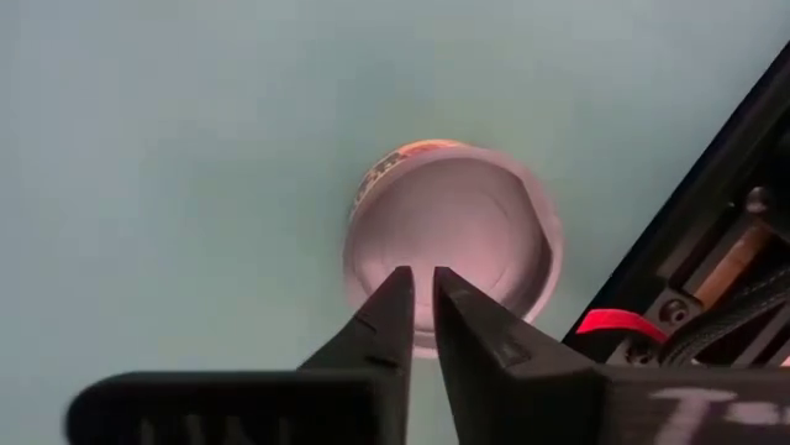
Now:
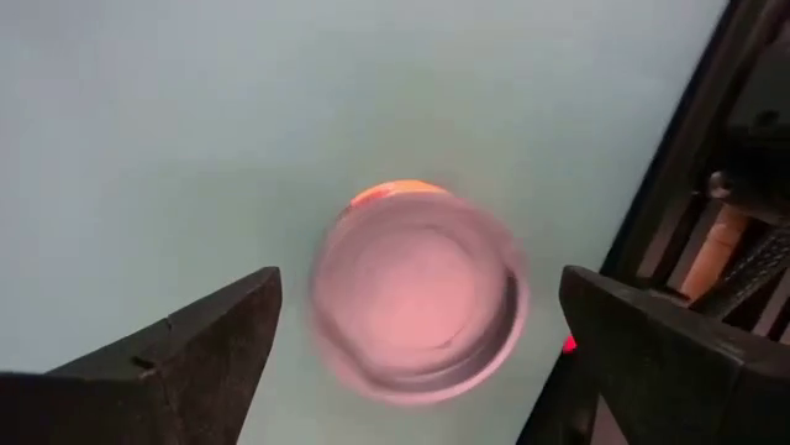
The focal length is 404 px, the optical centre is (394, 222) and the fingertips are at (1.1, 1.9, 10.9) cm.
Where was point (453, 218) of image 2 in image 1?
[492, 175]
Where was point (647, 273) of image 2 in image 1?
[666, 274]
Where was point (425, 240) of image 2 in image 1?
[463, 196]
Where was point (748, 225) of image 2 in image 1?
[764, 247]
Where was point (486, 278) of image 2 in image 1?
[522, 238]
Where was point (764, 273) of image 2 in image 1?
[764, 305]
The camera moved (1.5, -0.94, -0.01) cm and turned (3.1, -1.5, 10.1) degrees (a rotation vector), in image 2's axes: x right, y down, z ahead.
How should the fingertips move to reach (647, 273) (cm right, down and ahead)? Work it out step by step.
Same point in image 1: (666, 274)
Lens distortion: small
With the camera's turn undone = (666, 274) rotated by (-3.1, 1.5, -10.1) degrees = (690, 247)
Disparity in x = 690 − 647 = 43 px
Pixels from centre = 690 − 394 = 296 px
Depth = (focal length × move right − pixels from centre × move ahead) / disparity = (404 × 1.5 − 296 × (-0.01)) / 43 = (606 − (-2.96)) / 43 = 608.96 / 43 = 14.2 cm
Right of the camera = (x − centre x) × depth / focal length = (647 − 394) × 14.2 / 404 = 8.9 cm
Down from the camera = (y − centre y) × depth / focal length = (273 − 222) × 14.2 / 404 = 1.8 cm
Offset = (right, down, depth) − fingertips = (8.9, 1.8, 14.2) − (1.1, 1.9, 10.9) = (7.8, -0.1, 3.3) cm
Would the fingertips close on that exact spot? no
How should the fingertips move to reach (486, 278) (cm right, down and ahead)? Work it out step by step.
Same point in image 1: (522, 238)
Lens distortion: small
With the camera's turn undone = (522, 238) rotated by (-3.1, 1.5, -10.1) degrees = (537, 236)
Disparity in x = 537 − 486 = 51 px
Pixels from centre = 537 − 394 = 143 px
Depth = (focal length × move right − pixels from centre × move ahead) / disparity = (404 × 1.5 − 143 × (-0.01)) / 51 = (606 − (-1.43)) / 51 = 607.43 / 51 = 11.9 cm
Right of the camera = (x − centre x) × depth / focal length = (486 − 394) × 11.9 / 404 = 2.7 cm
Down from the camera = (y − centre y) × depth / focal length = (278 − 222) × 11.9 / 404 = 1.6 cm
Offset = (right, down, depth) − fingertips = (2.7, 1.6, 11.9) − (1.1, 1.9, 10.9) = (1.6, -0.3, 1.0) cm
Would the fingertips close on that exact spot? maybe
